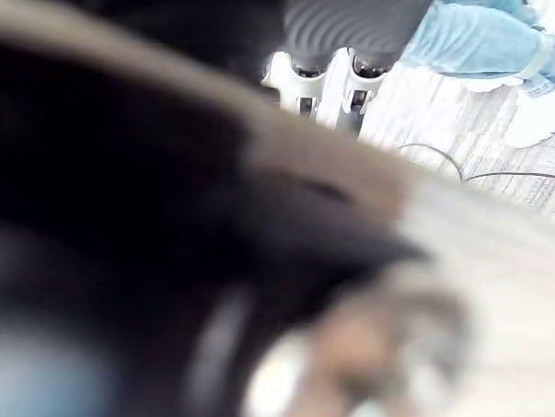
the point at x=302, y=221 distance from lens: 6 centimetres
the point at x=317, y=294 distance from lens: 7 centimetres
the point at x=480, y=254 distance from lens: 8 centimetres
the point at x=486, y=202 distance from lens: 9 centimetres
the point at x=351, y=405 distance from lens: 7 centimetres
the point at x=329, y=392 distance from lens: 6 centimetres
